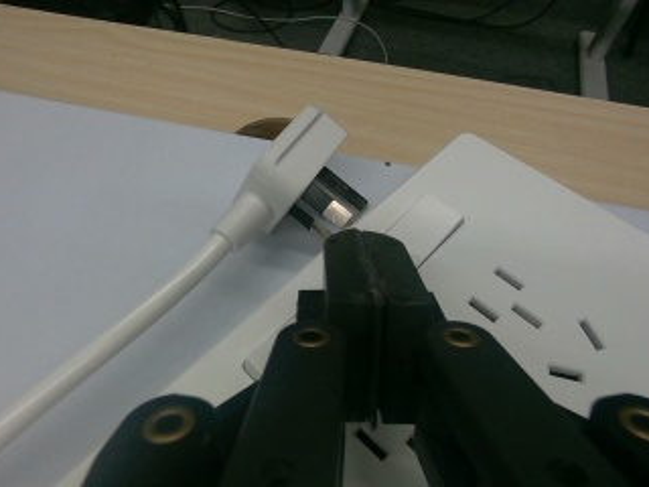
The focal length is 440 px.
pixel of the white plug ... (x=293, y=177)
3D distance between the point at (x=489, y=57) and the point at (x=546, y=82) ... 18.2 centimeters
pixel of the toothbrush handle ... No toothbrush handle visible
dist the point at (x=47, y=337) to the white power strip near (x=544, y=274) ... 14.5 centimeters
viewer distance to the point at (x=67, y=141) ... 18.1 centimeters
